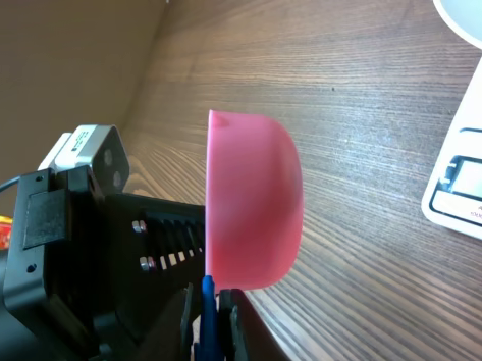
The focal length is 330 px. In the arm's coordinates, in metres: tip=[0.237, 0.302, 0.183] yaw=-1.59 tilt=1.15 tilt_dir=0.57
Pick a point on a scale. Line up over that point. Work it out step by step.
Scale: at (481, 195)
Going straight down, the gripper lands at: (449, 321)
Error right in the picture ≈ 0.040 m
Error up in the picture ≈ 0.068 m
Picture right, in the arm's axes = (cos(yaw), sin(yaw)) = (cos(-1.59), sin(-1.59)) = (-0.019, -1.000)
Picture up, in the arm's axes = (-sin(yaw), cos(yaw)) = (1.000, -0.019)
Move = error right × picture right + error up × picture up = 0.040 × (-0.019, -1.000) + 0.068 × (1.000, -0.019) = (0.067, -0.041) m
Target = tip + move = (0.237, 0.302) + (0.067, -0.041) = (0.304, 0.261) m
Length of the move = √(0.067² + (-0.041)²) = 0.079 m
Lined up before moving (within 0.02 m)? 0.079 ≥ 0.02, so no
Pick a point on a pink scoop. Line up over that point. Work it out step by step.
Pink scoop: at (255, 187)
Going straight down, the gripper lands at: (449, 321)
Error right in the picture ≈ 0.007 m, after correcting for the viewing angle (in raw pixels, the point is left of the landing spot)
Error up in the picture ≈ 0.038 m
Picture right, in the arm's axes = (cos(yaw), sin(yaw)) = (cos(-1.59), sin(-1.59)) = (-0.019, -1.000)
Picture up, in the arm's axes = (-sin(yaw), cos(yaw)) = (1.000, -0.019)
Move = error right × picture right + error up × picture up = 0.007 × (-0.019, -1.000) + 0.038 × (1.000, -0.019) = (0.038, -0.008) m
Target = tip + move = (0.237, 0.302) + (0.038, -0.008) = (0.275, 0.294) m
Length of the move = √(0.038² + (-0.008)²) = 0.039 m
Lined up before moving (within 0.02 m)? 0.039 ≥ 0.02, so no
